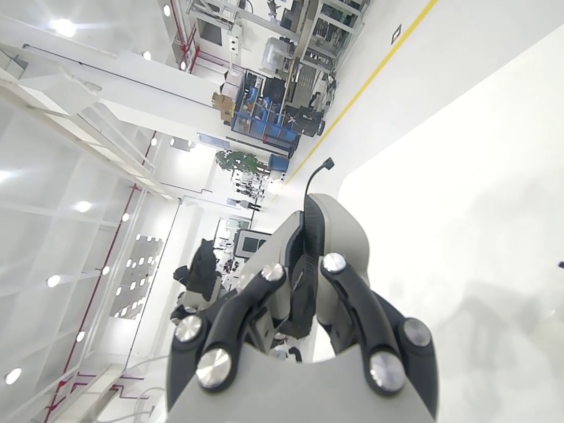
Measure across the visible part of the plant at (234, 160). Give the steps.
Physical size ≈ 129.7 cm
Edge pixels: (215, 159), (263, 163)
Apparent size = √((263 − 215)² + (163 − 159)²) = 48 px
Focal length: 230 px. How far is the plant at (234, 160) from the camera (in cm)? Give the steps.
Distance from the camera = focal length × physical size / apparent size = 230 × 129.7 / 48 = 621.5 cm
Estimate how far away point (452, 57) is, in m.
1.330
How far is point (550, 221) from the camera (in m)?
0.191
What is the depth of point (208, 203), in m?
6.903
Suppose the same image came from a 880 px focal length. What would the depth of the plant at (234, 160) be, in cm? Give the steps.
Distance from the camera = focal length × physical size / apparent size = 880 × 129.7 / 48 = 2377.8 cm
